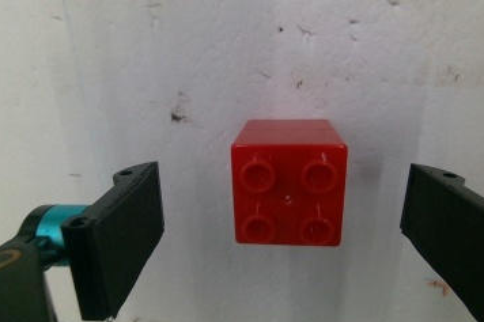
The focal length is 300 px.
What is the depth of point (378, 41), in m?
0.10
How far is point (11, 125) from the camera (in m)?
0.12
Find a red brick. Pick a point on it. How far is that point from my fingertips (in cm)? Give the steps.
Where the fingertips would meet: at (278, 182), depth ≈ 11.4 cm
Red brick: at (288, 184), depth ≈ 7.9 cm
Forward = object depth - fingertip depth = 7.9 - 11.4 = -3.5 cm
Right of the fingertips ≈ 0.0 cm
Down from the fingertips ≈ -0.2 cm
Total distance = √(forward² + right² + down²) = √((-3.5)² + 0.0² + (-0.2)²) = 3.5 cm
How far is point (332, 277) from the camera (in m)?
0.13
